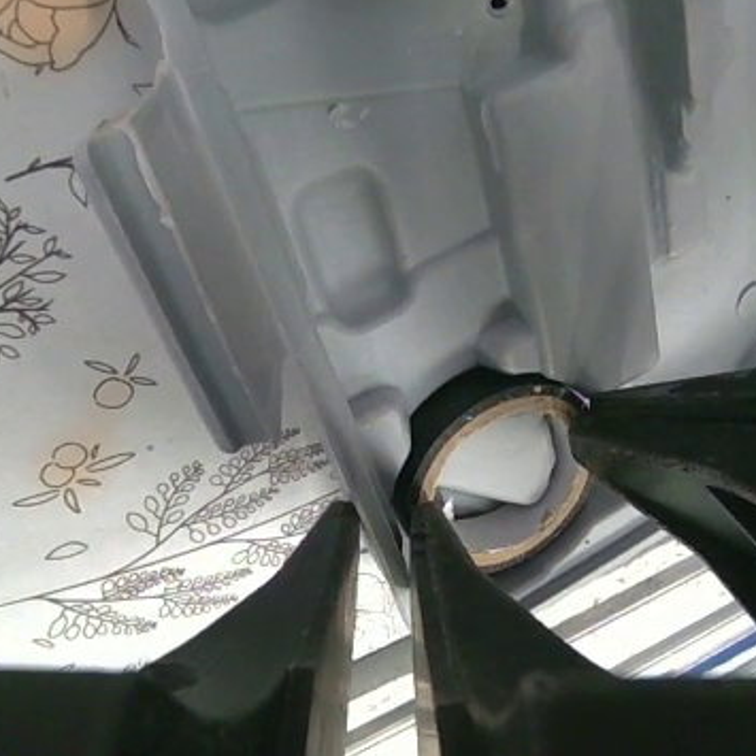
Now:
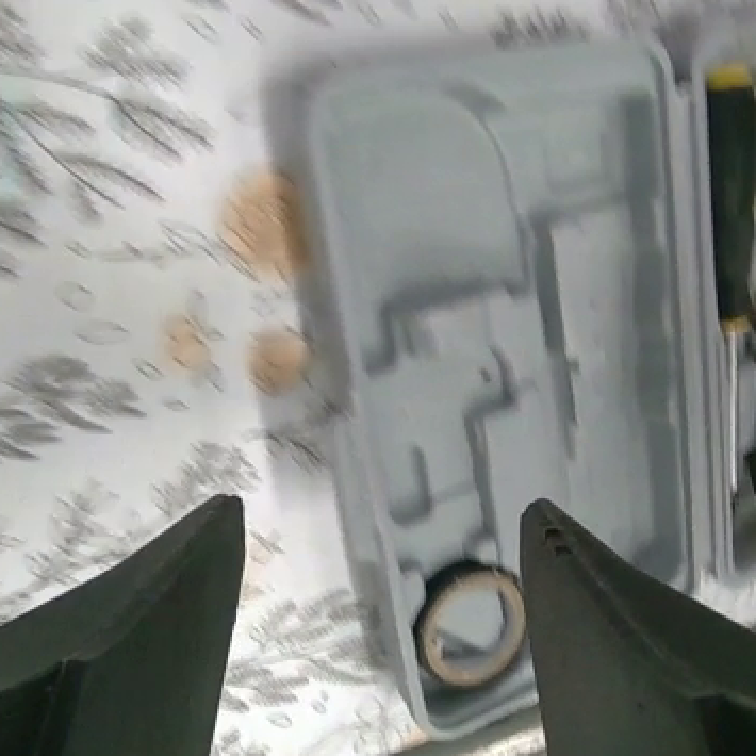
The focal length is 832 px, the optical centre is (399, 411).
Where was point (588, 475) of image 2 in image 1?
[704, 193]
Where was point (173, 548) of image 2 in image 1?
on the gripper
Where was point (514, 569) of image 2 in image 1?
[568, 376]
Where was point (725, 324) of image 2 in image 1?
out of view
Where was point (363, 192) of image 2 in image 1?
out of view
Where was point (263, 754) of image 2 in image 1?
hidden
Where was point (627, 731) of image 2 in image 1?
on the gripper
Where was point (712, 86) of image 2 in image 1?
out of view
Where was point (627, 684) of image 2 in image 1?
on the gripper
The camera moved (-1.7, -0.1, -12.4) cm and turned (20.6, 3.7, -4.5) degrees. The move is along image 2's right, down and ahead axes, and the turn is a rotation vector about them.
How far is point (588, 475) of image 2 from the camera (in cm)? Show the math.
In image 1: (704, 193)
Lens distortion: small
Corrected for the turn = (704, 193) rotated by (-20.6, -3.7, 4.5) degrees = (642, 520)
Shift in x = 642 - 588 = 54 px
Pixels from centre = 642 - 399 = 243 px
Depth = (focal length × move right - pixels from centre × move ahead) / shift = (832 × (-1.7) - 243 × (-12.4)) / 54 = (-1414.4 - (-3013.2)) / 54 = 1598.8 / 54 = 29.6 cm
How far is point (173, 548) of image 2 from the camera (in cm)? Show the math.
In image 1: it moves with the camera, so can't triangulate
Depth ≈ 11.6 cm
